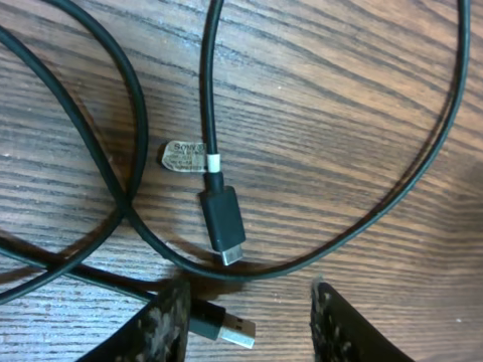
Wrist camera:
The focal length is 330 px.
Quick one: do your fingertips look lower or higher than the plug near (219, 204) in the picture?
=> Lower.
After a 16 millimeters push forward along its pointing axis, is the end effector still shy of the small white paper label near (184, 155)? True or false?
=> True.
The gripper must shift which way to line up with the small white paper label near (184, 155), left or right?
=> Left.
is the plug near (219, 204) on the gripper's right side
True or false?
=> False.
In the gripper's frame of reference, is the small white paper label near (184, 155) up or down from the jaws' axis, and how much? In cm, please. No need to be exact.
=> 3 centimeters up.
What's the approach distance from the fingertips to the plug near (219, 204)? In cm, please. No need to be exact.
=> 3 centimeters.
